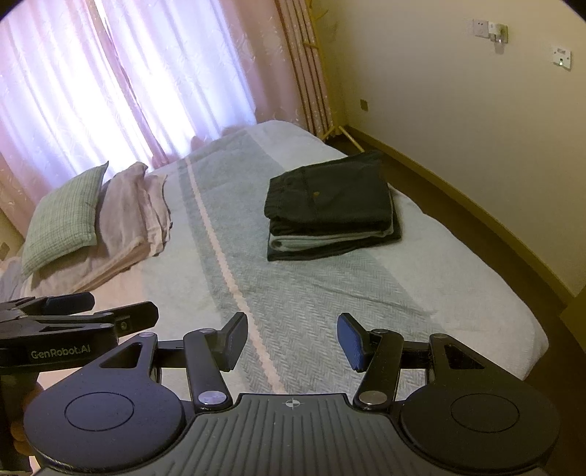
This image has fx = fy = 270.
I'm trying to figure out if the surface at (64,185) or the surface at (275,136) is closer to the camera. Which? surface at (64,185)
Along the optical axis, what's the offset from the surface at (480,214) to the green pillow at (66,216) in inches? -21
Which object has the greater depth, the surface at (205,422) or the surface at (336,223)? surface at (336,223)
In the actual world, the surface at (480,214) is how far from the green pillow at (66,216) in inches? 75
